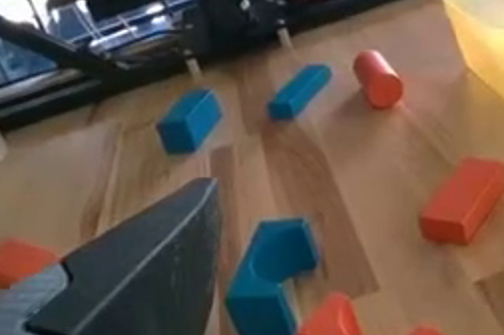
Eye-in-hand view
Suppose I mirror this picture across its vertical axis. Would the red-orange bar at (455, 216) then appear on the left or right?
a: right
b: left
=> b
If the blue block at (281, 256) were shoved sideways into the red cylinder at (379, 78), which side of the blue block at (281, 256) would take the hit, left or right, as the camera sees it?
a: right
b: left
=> a
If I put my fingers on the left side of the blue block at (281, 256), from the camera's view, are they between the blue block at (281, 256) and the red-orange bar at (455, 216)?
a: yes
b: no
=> b
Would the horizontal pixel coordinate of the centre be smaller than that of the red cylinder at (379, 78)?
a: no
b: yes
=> b
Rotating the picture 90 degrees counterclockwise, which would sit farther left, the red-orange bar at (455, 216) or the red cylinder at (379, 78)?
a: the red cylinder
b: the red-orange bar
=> a
